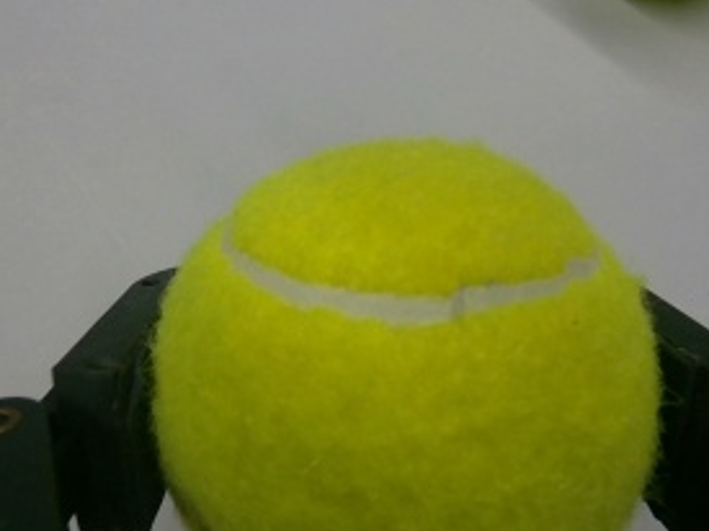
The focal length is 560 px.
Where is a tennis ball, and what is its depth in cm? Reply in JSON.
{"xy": [406, 367], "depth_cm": 5.3}
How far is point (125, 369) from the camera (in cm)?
6.8
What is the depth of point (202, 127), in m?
0.17
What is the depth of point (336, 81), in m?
0.18
